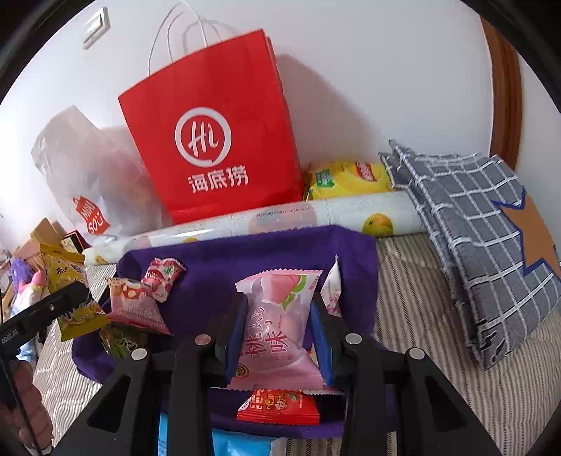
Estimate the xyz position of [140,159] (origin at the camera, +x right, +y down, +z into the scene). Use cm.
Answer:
(-26.9, -16.7, 33.9)

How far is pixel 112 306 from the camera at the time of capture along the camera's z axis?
7.22 inches

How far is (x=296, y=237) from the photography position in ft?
0.819

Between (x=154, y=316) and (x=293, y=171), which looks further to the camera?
(x=293, y=171)

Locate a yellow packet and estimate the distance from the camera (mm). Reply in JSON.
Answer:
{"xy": [347, 177], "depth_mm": 305}

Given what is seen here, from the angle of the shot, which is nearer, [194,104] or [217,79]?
[217,79]

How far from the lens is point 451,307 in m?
0.165

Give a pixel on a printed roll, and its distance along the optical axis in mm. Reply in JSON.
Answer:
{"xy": [315, 214], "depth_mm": 255}

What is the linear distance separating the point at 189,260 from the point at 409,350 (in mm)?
282

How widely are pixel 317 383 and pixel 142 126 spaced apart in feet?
1.136

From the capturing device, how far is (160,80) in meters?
0.185

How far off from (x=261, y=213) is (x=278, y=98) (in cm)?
14.2

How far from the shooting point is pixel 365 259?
20.9cm

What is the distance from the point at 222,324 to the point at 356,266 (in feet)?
0.492

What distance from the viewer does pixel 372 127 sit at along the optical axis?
0.308 metres

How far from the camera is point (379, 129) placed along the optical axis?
0.309 meters

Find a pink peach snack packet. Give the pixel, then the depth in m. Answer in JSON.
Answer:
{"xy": [277, 326], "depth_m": 0.091}

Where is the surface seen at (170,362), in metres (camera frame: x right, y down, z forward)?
(-0.041, 0.046, 0.067)

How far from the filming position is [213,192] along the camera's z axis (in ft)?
0.988

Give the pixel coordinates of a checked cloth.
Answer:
(470,239)

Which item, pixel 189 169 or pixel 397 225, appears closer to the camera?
pixel 397 225
